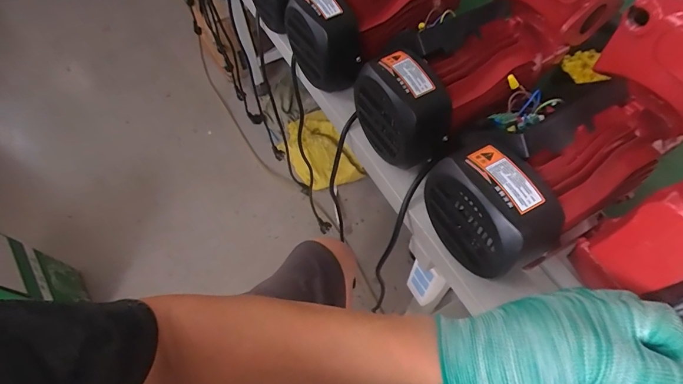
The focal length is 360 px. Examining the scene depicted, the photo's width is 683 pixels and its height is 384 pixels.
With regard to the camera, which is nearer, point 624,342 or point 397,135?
point 624,342

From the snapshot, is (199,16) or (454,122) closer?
(454,122)

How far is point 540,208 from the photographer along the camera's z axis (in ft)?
0.939

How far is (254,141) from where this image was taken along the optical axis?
4.672 feet

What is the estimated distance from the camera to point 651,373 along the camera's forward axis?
0.657 ft

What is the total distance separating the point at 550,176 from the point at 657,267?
0.354ft

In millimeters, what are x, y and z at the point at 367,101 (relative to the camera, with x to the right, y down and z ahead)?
(29, -103, 406)

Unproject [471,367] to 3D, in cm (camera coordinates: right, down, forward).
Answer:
(8.6, 11.6, 23.8)

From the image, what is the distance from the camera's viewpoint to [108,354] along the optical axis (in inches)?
9.75

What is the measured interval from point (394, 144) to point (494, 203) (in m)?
0.141

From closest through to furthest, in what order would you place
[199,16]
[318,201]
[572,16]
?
[572,16] → [318,201] → [199,16]

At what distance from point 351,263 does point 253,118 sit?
72.8 centimetres

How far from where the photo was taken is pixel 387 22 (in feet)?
1.509

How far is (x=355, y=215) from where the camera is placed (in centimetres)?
125.5

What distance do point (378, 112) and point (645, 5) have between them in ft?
0.787

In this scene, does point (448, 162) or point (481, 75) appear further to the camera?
point (481, 75)

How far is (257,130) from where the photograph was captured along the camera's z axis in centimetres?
136.5

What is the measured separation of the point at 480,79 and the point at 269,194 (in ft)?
3.442

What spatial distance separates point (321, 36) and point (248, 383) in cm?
37.5

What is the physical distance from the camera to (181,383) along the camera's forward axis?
283 millimetres

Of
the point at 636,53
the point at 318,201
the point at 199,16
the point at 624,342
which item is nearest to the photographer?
the point at 624,342

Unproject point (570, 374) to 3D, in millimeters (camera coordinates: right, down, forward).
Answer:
(134, 107, 211)

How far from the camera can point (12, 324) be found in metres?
0.223
